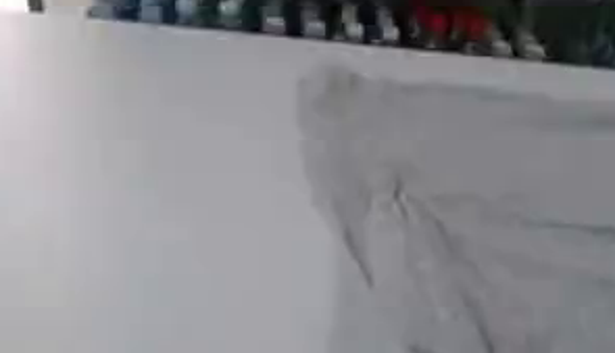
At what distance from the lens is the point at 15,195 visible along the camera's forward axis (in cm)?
31.9

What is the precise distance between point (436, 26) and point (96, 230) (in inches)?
42.42

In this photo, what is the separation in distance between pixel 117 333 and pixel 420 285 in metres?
0.112

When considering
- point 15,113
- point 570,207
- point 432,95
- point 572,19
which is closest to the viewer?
point 570,207

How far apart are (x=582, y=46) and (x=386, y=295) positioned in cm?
111.5

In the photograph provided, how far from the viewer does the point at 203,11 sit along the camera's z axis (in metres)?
1.274

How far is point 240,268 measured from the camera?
28.2 centimetres

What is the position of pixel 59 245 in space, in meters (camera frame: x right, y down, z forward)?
(-0.095, 0.028, 0.288)

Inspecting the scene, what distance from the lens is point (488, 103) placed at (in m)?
0.449

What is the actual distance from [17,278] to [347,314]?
0.120 m

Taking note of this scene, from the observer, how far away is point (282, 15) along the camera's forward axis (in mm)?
1339

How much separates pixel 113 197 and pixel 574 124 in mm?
285

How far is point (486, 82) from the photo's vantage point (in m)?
0.497

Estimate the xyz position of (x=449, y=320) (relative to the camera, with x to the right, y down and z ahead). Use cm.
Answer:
(5.1, 5.2, 24.2)

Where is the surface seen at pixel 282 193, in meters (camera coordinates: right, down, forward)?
(-0.010, 0.008, 0.336)

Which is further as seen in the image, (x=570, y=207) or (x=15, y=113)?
(x=15, y=113)

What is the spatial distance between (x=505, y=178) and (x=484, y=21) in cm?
101.8

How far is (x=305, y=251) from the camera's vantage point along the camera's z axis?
294mm

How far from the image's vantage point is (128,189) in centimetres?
33.1

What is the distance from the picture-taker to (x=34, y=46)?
0.472m

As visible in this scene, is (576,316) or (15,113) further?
(15,113)

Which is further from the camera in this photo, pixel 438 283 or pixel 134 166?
pixel 134 166

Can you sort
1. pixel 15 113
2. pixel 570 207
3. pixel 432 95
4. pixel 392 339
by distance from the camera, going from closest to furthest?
pixel 392 339 < pixel 570 207 < pixel 15 113 < pixel 432 95
